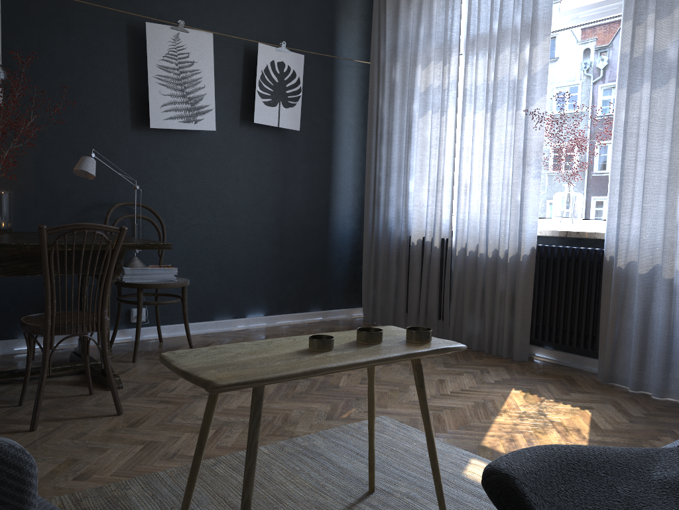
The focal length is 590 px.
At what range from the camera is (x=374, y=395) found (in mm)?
1774

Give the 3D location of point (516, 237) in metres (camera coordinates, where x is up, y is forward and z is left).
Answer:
(0.17, 3.73, -1.12)

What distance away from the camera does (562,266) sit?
3.56 m

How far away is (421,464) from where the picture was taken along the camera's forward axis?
2108 millimetres

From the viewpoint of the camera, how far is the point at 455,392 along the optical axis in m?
3.02

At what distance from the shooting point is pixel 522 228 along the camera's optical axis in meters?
3.66

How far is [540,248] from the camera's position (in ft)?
11.9

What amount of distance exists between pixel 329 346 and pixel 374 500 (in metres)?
0.66

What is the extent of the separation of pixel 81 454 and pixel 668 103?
124 inches

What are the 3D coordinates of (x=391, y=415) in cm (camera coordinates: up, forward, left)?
(-67, 263, -23)

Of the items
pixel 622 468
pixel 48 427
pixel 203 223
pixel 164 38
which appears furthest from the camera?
pixel 203 223

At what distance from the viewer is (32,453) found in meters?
2.09

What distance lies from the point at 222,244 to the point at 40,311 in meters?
1.28

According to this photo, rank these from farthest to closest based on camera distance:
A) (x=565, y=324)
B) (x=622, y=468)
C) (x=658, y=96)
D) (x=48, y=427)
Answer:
(x=565, y=324), (x=658, y=96), (x=48, y=427), (x=622, y=468)

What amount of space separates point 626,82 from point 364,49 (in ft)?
7.82

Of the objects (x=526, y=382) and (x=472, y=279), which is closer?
(x=526, y=382)

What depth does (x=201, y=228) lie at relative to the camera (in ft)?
13.7

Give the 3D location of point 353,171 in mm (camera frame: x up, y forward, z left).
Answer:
(788, 5003, -116)

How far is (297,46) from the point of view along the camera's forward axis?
14.9ft

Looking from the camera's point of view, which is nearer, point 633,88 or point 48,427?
point 48,427

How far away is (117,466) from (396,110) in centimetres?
343

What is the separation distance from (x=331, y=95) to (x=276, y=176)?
858 mm

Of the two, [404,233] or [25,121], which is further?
[404,233]
